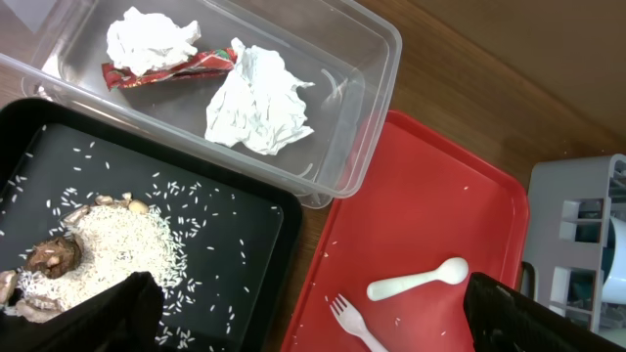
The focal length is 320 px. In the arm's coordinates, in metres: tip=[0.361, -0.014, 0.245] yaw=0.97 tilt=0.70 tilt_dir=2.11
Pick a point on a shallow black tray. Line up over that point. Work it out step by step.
Shallow black tray: at (256, 248)
Spot straight below the gripper: (231, 246)
Gap right in the image ≈ 0.027 m
Gap up in the image ≈ -0.002 m
Image right, in the arm's axes = (cos(yaw), sin(yaw)) = (cos(0.97), sin(0.97)) = (0.565, 0.825)
Image up, in the arm's axes = (-sin(yaw), cos(yaw)) = (-0.825, 0.565)
Move = gap right * image right + gap up * image up = 0.027 * (0.565, 0.825) + (-0.002) * (-0.825, 0.565) = (0.017, 0.021) m
Target = tip + move = (0.361, -0.014) + (0.017, 0.021) = (0.378, 0.007) m
Distance to move = sqrt(0.017^2 + 0.021^2) = 0.027 m
Already lined up (within 0.02 m)? 0.027 >= 0.02, so no
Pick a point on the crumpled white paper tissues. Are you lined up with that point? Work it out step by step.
Crumpled white paper tissues: at (256, 103)
Spot straight below the gripper: (231, 246)
Gap right in the image ≈ 0.018 m
Gap up in the image ≈ 0.153 m
Image right, in the arm's axes = (cos(yaw), sin(yaw)) = (cos(0.97), sin(0.97)) = (0.565, 0.825)
Image up, in the arm's axes = (-sin(yaw), cos(yaw)) = (-0.825, 0.565)
Move = gap right * image right + gap up * image up = 0.018 * (0.565, 0.825) + 0.153 * (-0.825, 0.565) = (-0.116, 0.101) m
Target = tip + move = (0.361, -0.014) + (-0.116, 0.101) = (0.245, 0.087) m
Distance to move = sqrt((-0.116)^2 + 0.101^2) = 0.154 m
Lined up (within 0.02 m)? 0.154 >= 0.02, so no
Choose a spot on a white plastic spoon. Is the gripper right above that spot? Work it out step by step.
White plastic spoon: at (416, 282)
Spot straight below the gripper: (231, 246)
Gap right in the image ≈ 0.225 m
Gap up in the image ≈ -0.045 m
Image right, in the arm's axes = (cos(yaw), sin(yaw)) = (cos(0.97), sin(0.97)) = (0.565, 0.825)
Image up, in the arm's axes = (-sin(yaw), cos(yaw)) = (-0.825, 0.565)
Move = gap right * image right + gap up * image up = 0.225 * (0.565, 0.825) + (-0.045) * (-0.825, 0.565) = (0.164, 0.160) m
Target = tip + move = (0.361, -0.014) + (0.164, 0.160) = (0.525, 0.146) m
Distance to move = sqrt(0.164^2 + 0.160^2) = 0.229 m
Lined up (within 0.02 m)? 0.229 >= 0.02, so no
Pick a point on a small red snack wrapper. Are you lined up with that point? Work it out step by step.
Small red snack wrapper: at (172, 66)
Spot straight below the gripper: (231, 246)
Gap right in the image ≈ -0.068 m
Gap up in the image ≈ 0.173 m
Image right, in the arm's axes = (cos(yaw), sin(yaw)) = (cos(0.97), sin(0.97)) = (0.565, 0.825)
Image up, in the arm's axes = (-sin(yaw), cos(yaw)) = (-0.825, 0.565)
Move = gap right * image right + gap up * image up = -0.068 * (0.565, 0.825) + 0.173 * (-0.825, 0.565) = (-0.181, 0.042) m
Target = tip + move = (0.361, -0.014) + (-0.181, 0.042) = (0.180, 0.028) m
Distance to move = sqrt((-0.181)^2 + 0.042^2) = 0.186 m
Lined up (within 0.02 m)? 0.186 >= 0.02, so no
